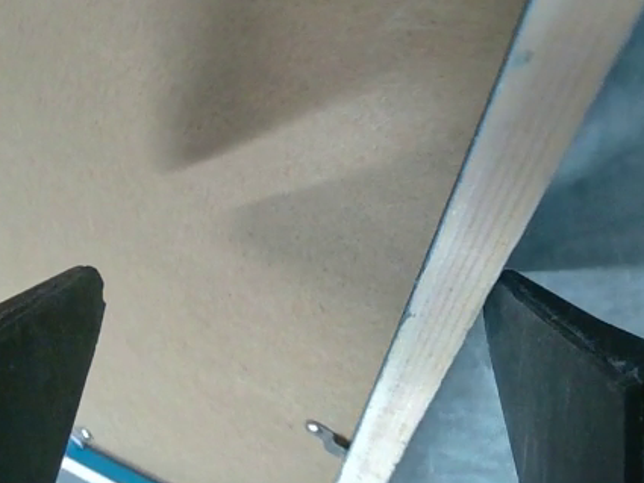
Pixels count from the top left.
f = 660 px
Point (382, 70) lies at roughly 5.2 inches from the camera.
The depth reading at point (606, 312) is 6.0 inches.
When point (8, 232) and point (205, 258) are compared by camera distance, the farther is point (8, 232).
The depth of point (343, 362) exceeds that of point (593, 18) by 4.2 inches.
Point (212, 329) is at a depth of 8.8 inches.
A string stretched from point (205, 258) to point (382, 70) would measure 3.6 inches.
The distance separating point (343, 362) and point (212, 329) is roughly 1.9 inches.
